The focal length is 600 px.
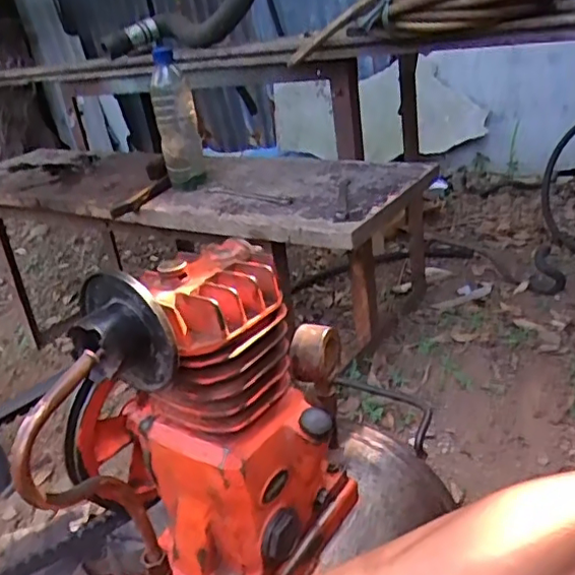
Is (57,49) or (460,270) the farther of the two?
(57,49)

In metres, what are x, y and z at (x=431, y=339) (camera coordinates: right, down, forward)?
(0.307, 0.112, 1.290)

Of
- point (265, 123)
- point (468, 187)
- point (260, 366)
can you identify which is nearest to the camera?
point (260, 366)

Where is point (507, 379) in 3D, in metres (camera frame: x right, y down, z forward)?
(0.407, 0.170, 1.116)

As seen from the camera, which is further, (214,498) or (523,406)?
(523,406)

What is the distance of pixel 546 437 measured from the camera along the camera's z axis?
0.99m

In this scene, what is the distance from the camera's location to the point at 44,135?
256.4 centimetres

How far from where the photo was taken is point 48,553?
0.47 m

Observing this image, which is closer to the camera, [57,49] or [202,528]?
[202,528]

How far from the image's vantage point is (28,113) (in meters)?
2.43

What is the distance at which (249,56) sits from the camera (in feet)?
3.23

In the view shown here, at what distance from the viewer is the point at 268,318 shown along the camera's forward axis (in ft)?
1.30

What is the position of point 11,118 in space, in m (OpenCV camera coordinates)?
(-1.065, -0.653, 2.330)

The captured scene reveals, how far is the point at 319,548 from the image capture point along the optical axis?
19.22 inches

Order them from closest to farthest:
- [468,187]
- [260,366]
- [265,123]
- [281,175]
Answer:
1. [260,366]
2. [281,175]
3. [468,187]
4. [265,123]

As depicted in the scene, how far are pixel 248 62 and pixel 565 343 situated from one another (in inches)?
31.77

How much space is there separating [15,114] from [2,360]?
1.30 metres

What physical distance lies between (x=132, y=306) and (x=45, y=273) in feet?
5.39

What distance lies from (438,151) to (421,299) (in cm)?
75.8

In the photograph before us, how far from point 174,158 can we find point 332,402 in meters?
0.56

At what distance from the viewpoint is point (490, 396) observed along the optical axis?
1086mm

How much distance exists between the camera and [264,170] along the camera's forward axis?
102.4 cm

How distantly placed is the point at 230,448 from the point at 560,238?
1469 millimetres
